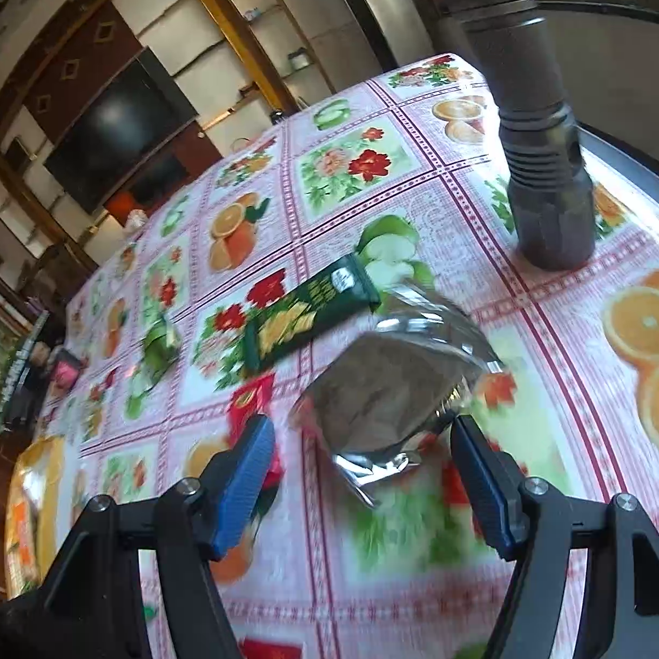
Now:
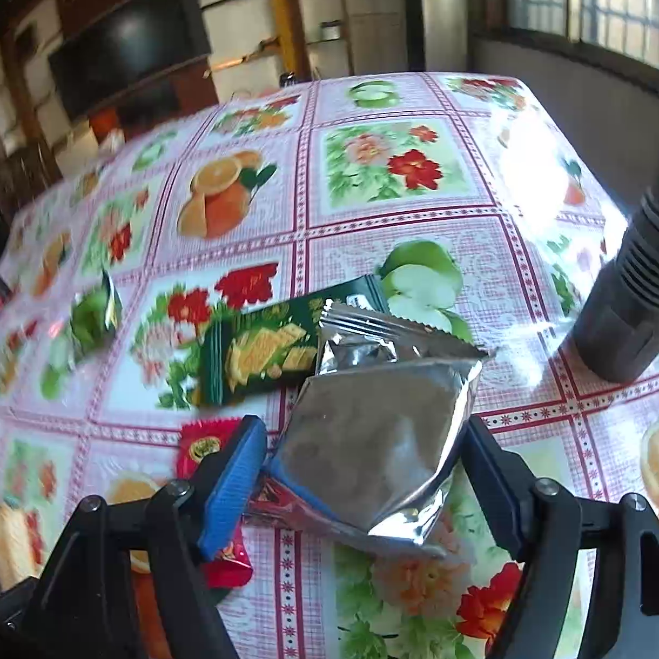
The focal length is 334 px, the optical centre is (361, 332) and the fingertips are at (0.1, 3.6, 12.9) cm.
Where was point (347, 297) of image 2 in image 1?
[332, 272]
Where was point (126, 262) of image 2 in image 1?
[176, 304]
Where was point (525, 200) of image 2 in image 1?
[463, 154]
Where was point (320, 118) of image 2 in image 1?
[294, 149]
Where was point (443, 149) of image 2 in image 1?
[389, 140]
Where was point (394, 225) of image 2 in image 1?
[361, 212]
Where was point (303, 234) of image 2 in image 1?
[298, 241]
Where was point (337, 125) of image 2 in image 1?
[307, 151]
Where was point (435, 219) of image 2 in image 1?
[390, 196]
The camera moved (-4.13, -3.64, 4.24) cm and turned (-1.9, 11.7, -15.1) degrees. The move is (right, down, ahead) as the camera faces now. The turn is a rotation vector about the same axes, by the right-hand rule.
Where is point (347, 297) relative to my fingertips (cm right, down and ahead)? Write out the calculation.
In image 1: (332, 272)
Lens distortion: small
Without the rotation = (332, 272) rotated by (1.9, -11.7, 15.1) degrees = (281, 243)
Disparity in x = 281 - 347 = -66 px
Pixels from centre = 281 - 361 = -80 px
Depth = (focal length * move right - pixels from centre * move ahead) / disparity = (334 * (-4.13) - (-80) * 4.24) / (-66) = (-1379.42 - (-339.2)) / (-66) = -1040.22 / (-66) = 15.8 cm
Right of the camera = (x - centre x) * depth / focal length = (347 - 361) * 15.8 / 334 = -0.7 cm
Down from the camera = (y - centre y) * depth / focal length = (297 - 332) * 15.8 / 334 = -1.7 cm
Offset = (right, down, depth) - fingertips = (-0.7, -1.7, 15.8) - (0.1, 3.6, 12.9) = (-0.8, -5.3, 2.9) cm
Between the fingers? no
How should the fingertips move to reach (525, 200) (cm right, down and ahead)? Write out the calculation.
In image 1: (463, 154)
Lens distortion: significant, but it mostly cancels in the depth
Without the rotation = (463, 154) rotated by (1.9, -11.7, 15.1) degrees = (436, 173)
Disparity in x = 436 - 525 = -89 px
Pixels from centre = 436 - 361 = 75 px
Depth = (focal length * move right - pixels from centre * move ahead) / disparity = (334 * (-4.13) - 75 * 4.24) / (-89) = (-1379.42 - 318) / (-89) = -1697.42 / (-89) = 19.1 cm
Right of the camera ≈ 11.0 cm
Down from the camera ≈ -8.9 cm
Offset = (right, down, depth) - fingertips = (11.0, -8.9, 19.1) - (0.1, 3.6, 12.9) = (10.9, -12.5, 6.2) cm
Between the fingers? no
